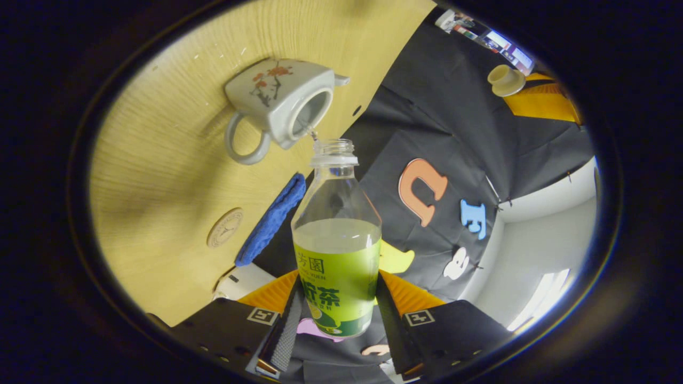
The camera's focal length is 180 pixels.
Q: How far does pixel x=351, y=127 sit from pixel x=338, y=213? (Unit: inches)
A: That's roughly 30.8 in.
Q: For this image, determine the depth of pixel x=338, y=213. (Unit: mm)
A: Roughly 96 mm.
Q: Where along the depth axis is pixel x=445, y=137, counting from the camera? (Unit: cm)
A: Estimated at 89.3 cm.
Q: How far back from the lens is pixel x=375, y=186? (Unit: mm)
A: About 762 mm from the camera.
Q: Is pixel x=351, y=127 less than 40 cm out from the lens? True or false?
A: false
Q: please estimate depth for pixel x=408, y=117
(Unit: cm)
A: About 85.4 cm.
